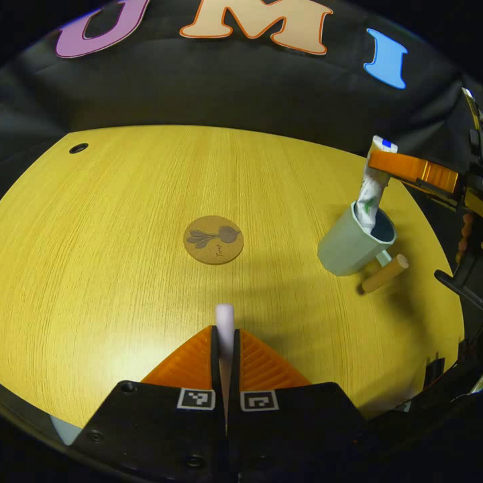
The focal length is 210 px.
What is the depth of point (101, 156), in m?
0.404
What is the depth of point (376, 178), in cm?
19.4
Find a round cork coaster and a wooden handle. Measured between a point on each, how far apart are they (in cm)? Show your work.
Round cork coaster: pixel (212, 233), depth ≈ 32.1 cm
Wooden handle: pixel (397, 265), depth ≈ 20.7 cm
Gap across the image ≈ 24.1 cm
Depth gap = 32.1 − 20.7 = 11.4 cm
Straight-line distance = √(gap across the image² + depth gap²) = √(24.1² + 11.4²) = 26.7 cm
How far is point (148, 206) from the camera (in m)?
0.336
